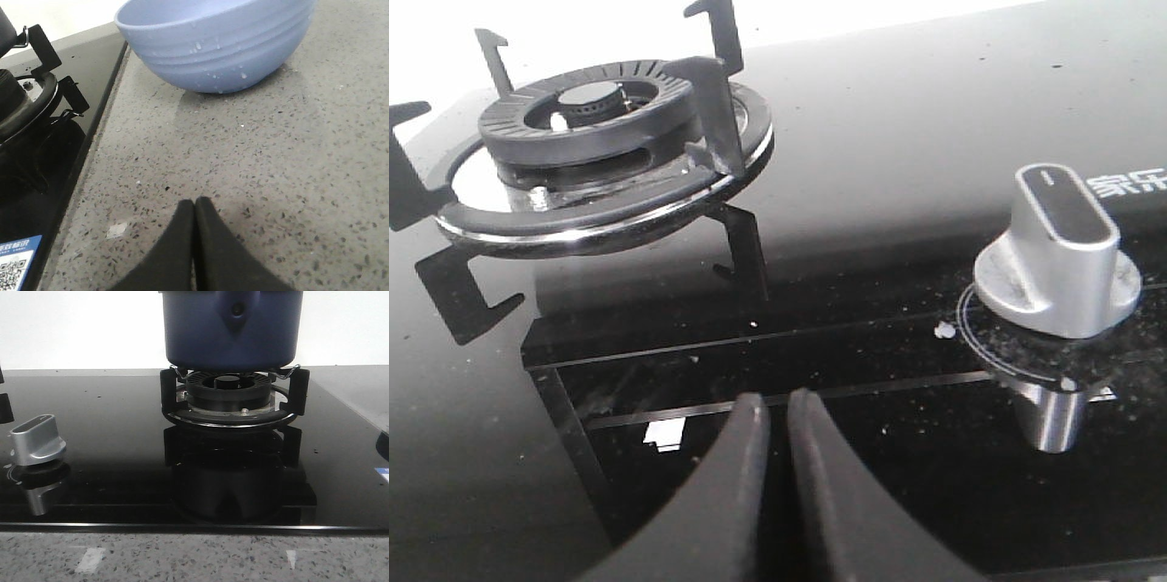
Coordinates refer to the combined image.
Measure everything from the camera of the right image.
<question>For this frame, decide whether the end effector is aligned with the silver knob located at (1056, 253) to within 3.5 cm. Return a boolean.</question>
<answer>false</answer>
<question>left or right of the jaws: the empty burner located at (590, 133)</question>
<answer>left</answer>
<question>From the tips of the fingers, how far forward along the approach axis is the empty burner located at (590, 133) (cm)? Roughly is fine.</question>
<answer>~19 cm</answer>
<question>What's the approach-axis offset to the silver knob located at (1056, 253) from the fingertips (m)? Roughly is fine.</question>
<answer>~0.04 m</answer>
